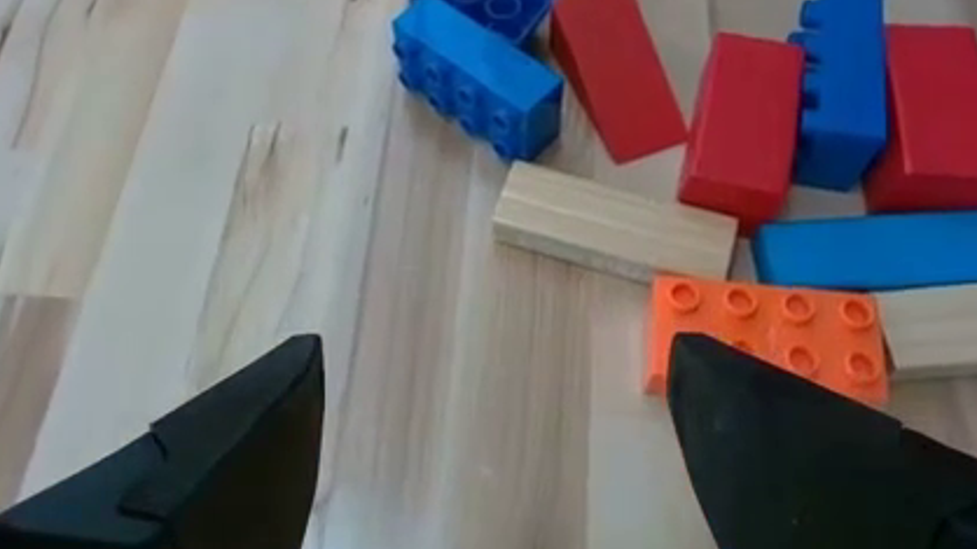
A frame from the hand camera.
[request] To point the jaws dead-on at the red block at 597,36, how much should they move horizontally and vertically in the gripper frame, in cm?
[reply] right: 5.2cm, up: 3.1cm
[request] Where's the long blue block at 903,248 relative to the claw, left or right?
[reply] right
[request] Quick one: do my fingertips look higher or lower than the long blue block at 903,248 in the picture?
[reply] lower
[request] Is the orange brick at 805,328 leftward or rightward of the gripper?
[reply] right
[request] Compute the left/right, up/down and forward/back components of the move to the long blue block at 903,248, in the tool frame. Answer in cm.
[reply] right: 13.6cm, down: 2.6cm, forward: 11.9cm
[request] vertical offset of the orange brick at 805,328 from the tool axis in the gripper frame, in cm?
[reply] down: 4.2cm
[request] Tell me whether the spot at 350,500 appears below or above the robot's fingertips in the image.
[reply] below
